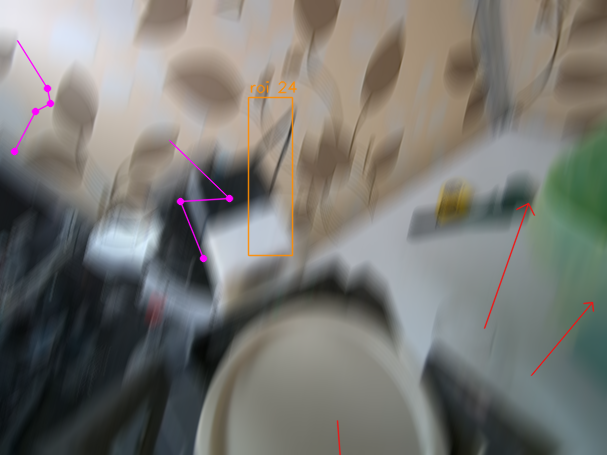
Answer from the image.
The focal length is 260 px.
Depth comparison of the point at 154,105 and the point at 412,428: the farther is the point at 154,105.
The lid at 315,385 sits 0.092 m from the camera.
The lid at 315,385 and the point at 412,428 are 0.031 m apart.
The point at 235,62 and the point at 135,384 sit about 0.611 m from each other.
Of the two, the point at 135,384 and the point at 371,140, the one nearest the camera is the point at 135,384.
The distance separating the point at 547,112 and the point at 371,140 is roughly 0.390 m.
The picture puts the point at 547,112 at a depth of 0.611 m.
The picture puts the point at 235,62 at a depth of 0.543 m.
